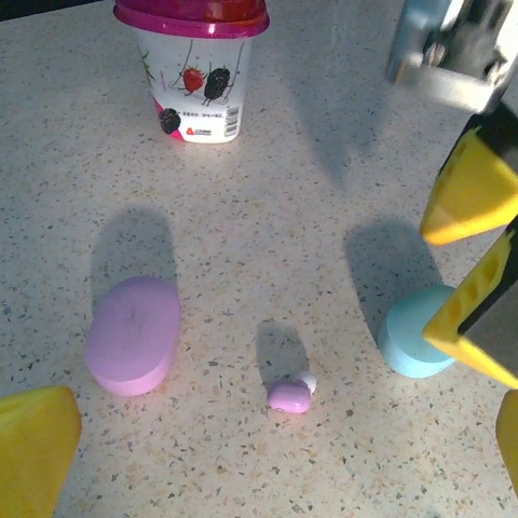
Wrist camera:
If a crop mistakenly cut the lilac case at (134, 332) out of the photo, which half was kept, left or right? Answer in JSON.
Answer:
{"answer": "right"}
If the yogurt cup were turned to face the lilac earbud at (292, 396), would it be facing to the left or right in the photo? Answer in JSON.
Answer:
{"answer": "right"}
If a reach ended at the yogurt cup instead of the lilac earbud at (292, 396), which way must the arm go to fix it, left or right? Answer in JSON.
Answer:
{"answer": "right"}
